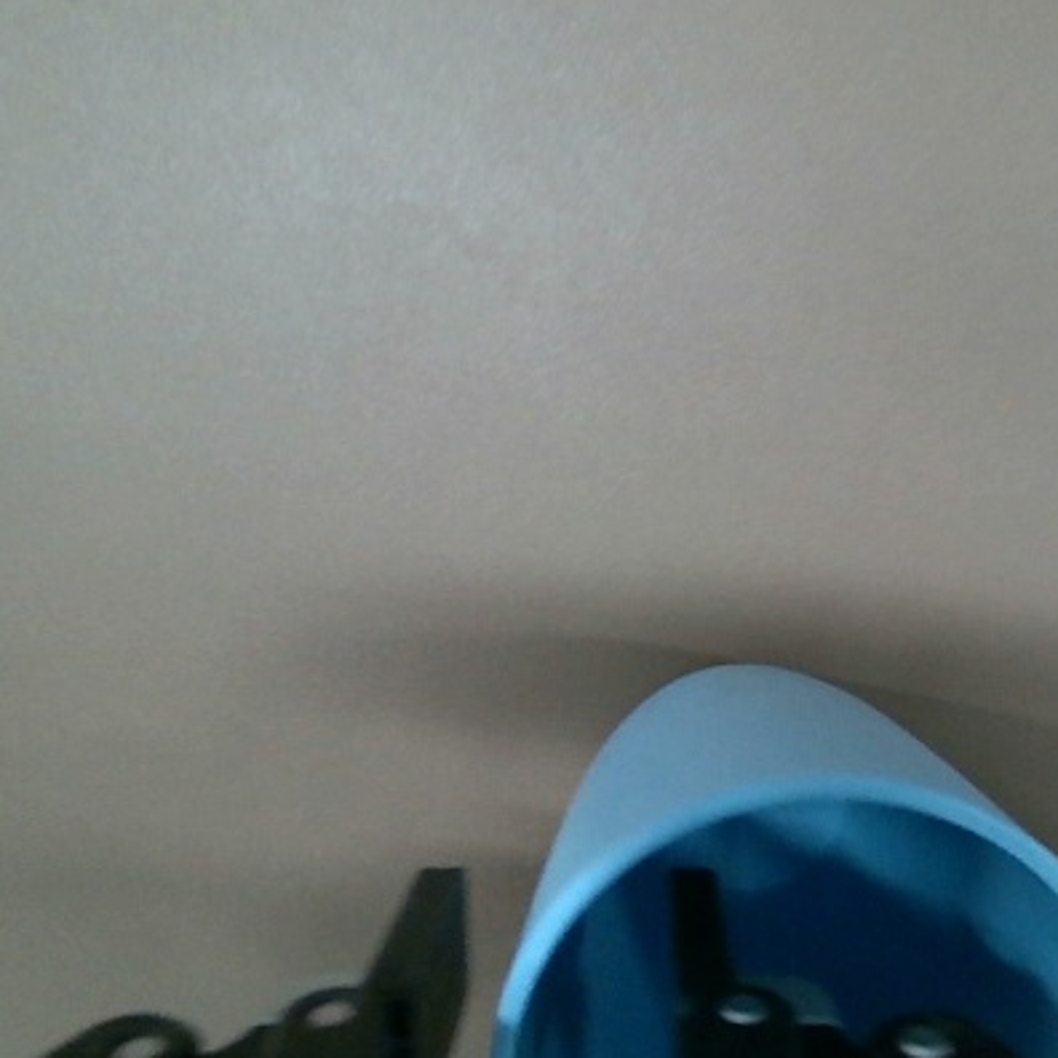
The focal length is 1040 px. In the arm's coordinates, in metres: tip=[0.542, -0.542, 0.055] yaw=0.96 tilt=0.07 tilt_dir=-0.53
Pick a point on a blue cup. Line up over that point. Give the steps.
Blue cup: pixel (821, 941)
Spot straight below the gripper: (563, 929)
Error right in the picture ≈ 0.048 m
Error up in the picture ≈ -0.023 m
Picture right, in the arm's axes = (cos(yaw), sin(yaw)) = (cos(0.96), sin(0.96)) = (0.574, 0.819)
Picture up, in the arm's axes = (-sin(yaw), cos(yaw)) = (-0.819, 0.574)
Move = error right * picture right + error up * picture up = 0.048 * (0.574, 0.819) + (-0.023) * (-0.819, 0.574) = (0.046, 0.026) m
Target = tip + move = (0.542, -0.542) + (0.046, 0.026) = (0.588, -0.516) m
Distance to move = sqrt(0.046^2 + 0.026^2) = 0.053 m
Lined up to begin with (within 0.02 m)? 0.053 >= 0.02, so no
